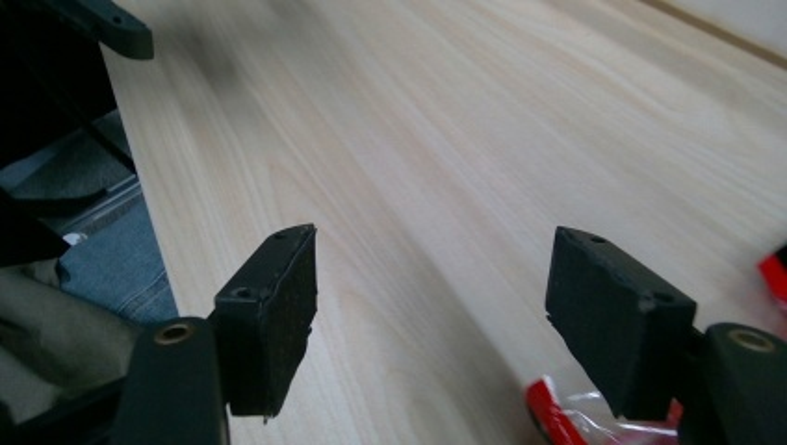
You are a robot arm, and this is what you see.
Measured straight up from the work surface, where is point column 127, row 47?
6.3 centimetres

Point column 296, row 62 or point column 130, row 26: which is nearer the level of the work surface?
Point column 296, row 62

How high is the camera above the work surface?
15.5 centimetres

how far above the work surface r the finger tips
5.3 centimetres

